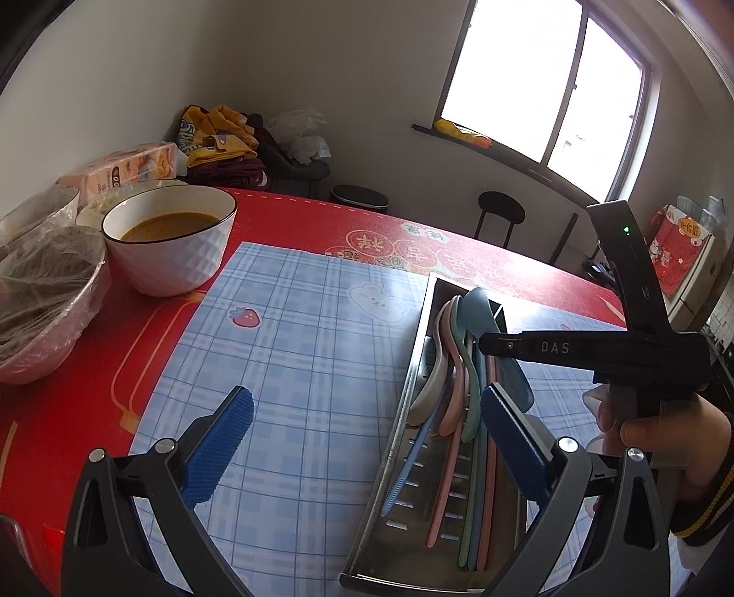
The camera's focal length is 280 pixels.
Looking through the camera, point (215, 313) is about 231 mm away.
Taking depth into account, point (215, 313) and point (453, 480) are 238 mm apart.
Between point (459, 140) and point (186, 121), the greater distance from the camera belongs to point (459, 140).
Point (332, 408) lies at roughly 192 mm from the camera.
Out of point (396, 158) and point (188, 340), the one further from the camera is point (396, 158).
